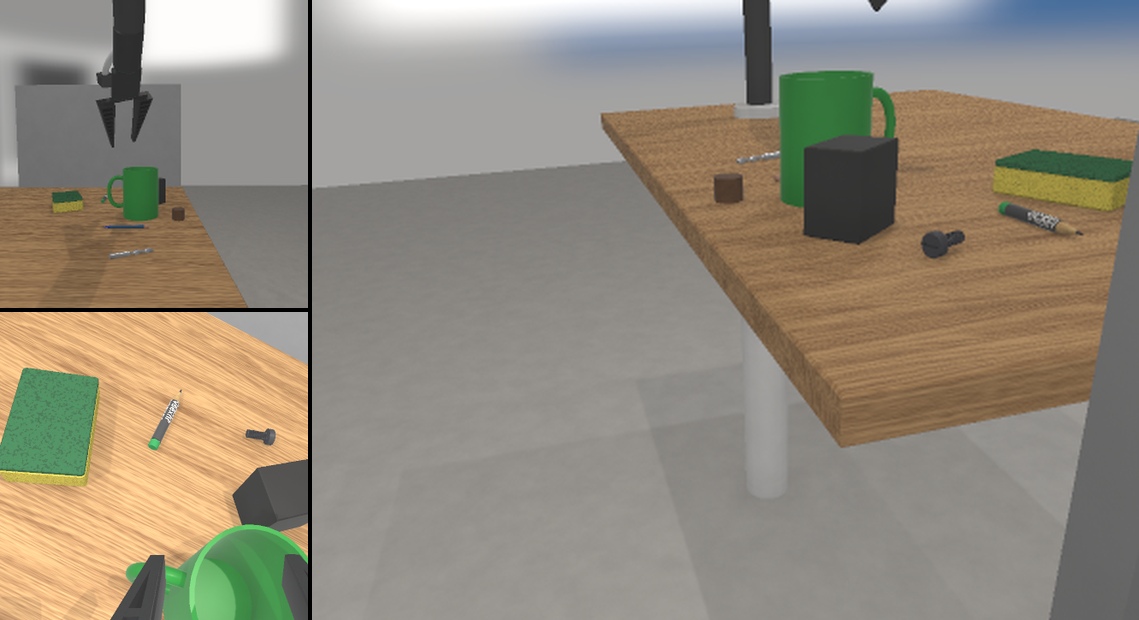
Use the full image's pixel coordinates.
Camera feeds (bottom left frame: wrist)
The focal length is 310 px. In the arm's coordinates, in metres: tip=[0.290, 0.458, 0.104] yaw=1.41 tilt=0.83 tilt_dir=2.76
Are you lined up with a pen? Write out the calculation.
Pen: at (164, 422)
Going straight down, the gripper lands at: (191, 585)
Error right in the picture ≈ -0.008 m
Error up in the picture ≈ 0.174 m
Picture right, in the arm's axes = (cos(yaw), sin(yaw)) = (cos(1.41), sin(1.41)) = (0.160, 0.987)
Picture up, in the arm's axes = (-sin(yaw), cos(yaw)) = (-0.987, 0.160)
Move = error right * picture right + error up * picture up = -0.008 * (0.160, 0.987) + 0.174 * (-0.987, 0.160) = (-0.173, 0.020) m
New position = tip + move = (0.290, 0.458) + (-0.173, 0.020) = (0.117, 0.478) m
Distance to move = sqrt((-0.173)^2 + 0.020^2) = 0.174 m
Lined up (within 0.02 m)? 0.174 >= 0.02, so no
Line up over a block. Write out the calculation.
Block: at (285, 495)
Going straight down, the gripper lands at: (191, 585)
Error right in the picture ≈ 0.090 m
Error up in the picture ≈ 0.075 m
Picture right, in the arm's axes = (cos(yaw), sin(yaw)) = (cos(1.41), sin(1.41)) = (0.160, 0.987)
Picture up, in the arm's axes = (-sin(yaw), cos(yaw)) = (-0.987, 0.160)
Move = error right * picture right + error up * picture up = 0.090 * (0.160, 0.987) + 0.075 * (-0.987, 0.160) = (-0.060, 0.101) m
New position = tip + move = (0.290, 0.458) + (-0.060, 0.101) = (0.230, 0.559) m
Distance to move = sqrt((-0.060)^2 + 0.101^2) = 0.117 m
Lined up already (within 0.02 m)? 0.117 >= 0.02, so no
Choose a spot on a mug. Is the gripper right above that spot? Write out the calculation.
Mug: at (230, 577)
Going straight down, the gripper lands at: (191, 585)
Error right in the picture ≈ 0.061 m
Error up in the picture ≈ 0.017 m
Picture right, in the arm's axes = (cos(yaw), sin(yaw)) = (cos(1.41), sin(1.41)) = (0.160, 0.987)
Picture up, in the arm's axes = (-sin(yaw), cos(yaw)) = (-0.987, 0.160)
Move = error right * picture right + error up * picture up = 0.061 * (0.160, 0.987) + 0.017 * (-0.987, 0.160) = (-0.007, 0.063) m
New position = tip + move = (0.290, 0.458) + (-0.007, 0.063) = (0.283, 0.521) m
Distance to move = sqrt((-0.007)^2 + 0.063^2) = 0.063 m
Lined up (within 0.02 m)? 0.063 >= 0.02, so no
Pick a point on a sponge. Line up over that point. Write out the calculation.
Sponge: at (50, 429)
Going straight down, the gripper lands at: (191, 585)
Error right in the picture ≈ -0.113 m
Error up in the picture ≈ 0.138 m
Picture right, in the arm's axes = (cos(yaw), sin(yaw)) = (cos(1.41), sin(1.41)) = (0.160, 0.987)
Picture up, in the arm's axes = (-sin(yaw), cos(yaw)) = (-0.987, 0.160)
Move = error right * picture right + error up * picture up = -0.113 * (0.160, 0.987) + 0.138 * (-0.987, 0.160) = (-0.154, -0.089) m
New position = tip + move = (0.290, 0.458) + (-0.154, -0.089) = (0.136, 0.369) m
Distance to move = sqrt((-0.154)^2 + (-0.089)^2) = 0.178 m
Lined up already (within 0.02 m)? 0.178 >= 0.02, so no
